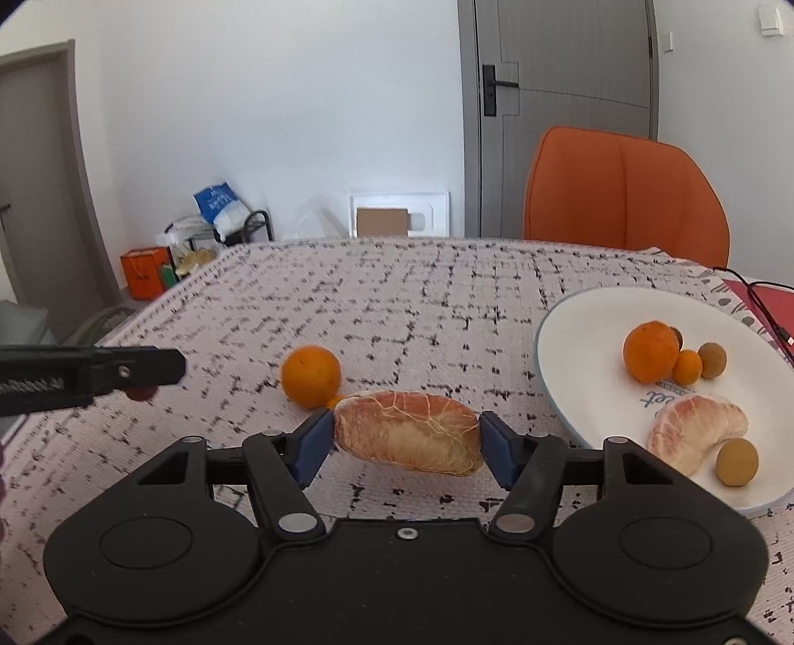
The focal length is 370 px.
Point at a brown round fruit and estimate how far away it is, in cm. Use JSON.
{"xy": [712, 354], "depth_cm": 19.9}
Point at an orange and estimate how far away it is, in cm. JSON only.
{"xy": [310, 370], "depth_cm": 21.2}
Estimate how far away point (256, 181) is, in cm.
171.1
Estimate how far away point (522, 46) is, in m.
1.16
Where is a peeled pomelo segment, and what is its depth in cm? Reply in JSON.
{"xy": [695, 421], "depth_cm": 15.7}
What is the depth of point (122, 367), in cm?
12.9
